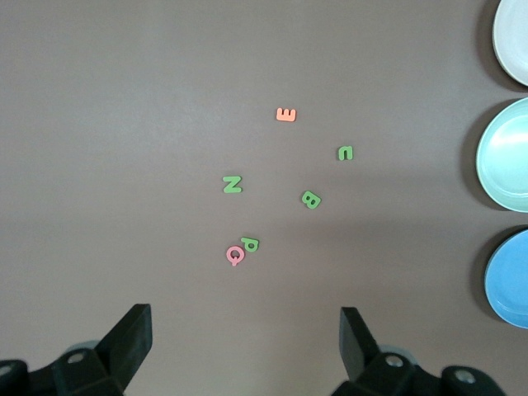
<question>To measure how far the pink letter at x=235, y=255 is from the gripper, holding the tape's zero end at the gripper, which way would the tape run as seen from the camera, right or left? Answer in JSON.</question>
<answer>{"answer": "left"}</answer>
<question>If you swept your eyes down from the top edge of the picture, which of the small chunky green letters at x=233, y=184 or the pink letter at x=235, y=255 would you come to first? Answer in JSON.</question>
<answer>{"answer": "the small chunky green letters"}</answer>
